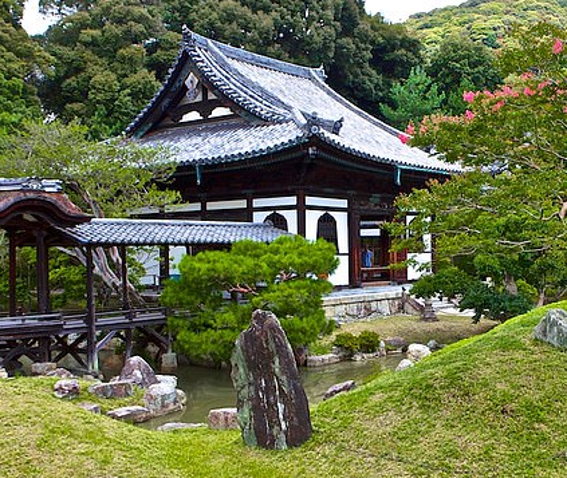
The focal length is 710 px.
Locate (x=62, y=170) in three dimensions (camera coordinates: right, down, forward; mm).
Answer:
(-5558, -1720, 17497)

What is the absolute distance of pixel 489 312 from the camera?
17.9 meters

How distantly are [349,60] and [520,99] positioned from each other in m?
36.6

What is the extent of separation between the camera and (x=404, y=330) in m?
19.5

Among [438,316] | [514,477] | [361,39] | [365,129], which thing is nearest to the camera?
[514,477]

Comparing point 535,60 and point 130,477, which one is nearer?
point 130,477

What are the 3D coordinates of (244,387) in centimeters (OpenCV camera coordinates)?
(-41, 157, 741)

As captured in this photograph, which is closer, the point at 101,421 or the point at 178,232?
the point at 101,421

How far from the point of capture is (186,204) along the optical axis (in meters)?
23.3

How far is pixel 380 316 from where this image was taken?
21.6 metres

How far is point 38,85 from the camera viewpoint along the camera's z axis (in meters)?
36.6

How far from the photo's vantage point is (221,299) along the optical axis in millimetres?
15323

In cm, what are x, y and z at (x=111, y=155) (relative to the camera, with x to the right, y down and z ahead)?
(-444, -215, 1812)

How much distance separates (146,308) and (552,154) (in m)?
10.7

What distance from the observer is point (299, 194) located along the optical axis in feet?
67.6

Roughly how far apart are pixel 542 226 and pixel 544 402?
211 cm

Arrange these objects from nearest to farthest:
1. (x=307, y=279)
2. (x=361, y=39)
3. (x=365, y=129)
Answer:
(x=307, y=279) → (x=365, y=129) → (x=361, y=39)

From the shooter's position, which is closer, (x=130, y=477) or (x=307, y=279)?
(x=130, y=477)

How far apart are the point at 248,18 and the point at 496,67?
35333 mm

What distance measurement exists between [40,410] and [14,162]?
11.6 meters

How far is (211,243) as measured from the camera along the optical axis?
17.7 metres

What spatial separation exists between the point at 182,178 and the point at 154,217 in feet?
5.65

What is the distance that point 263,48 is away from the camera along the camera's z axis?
42225 millimetres
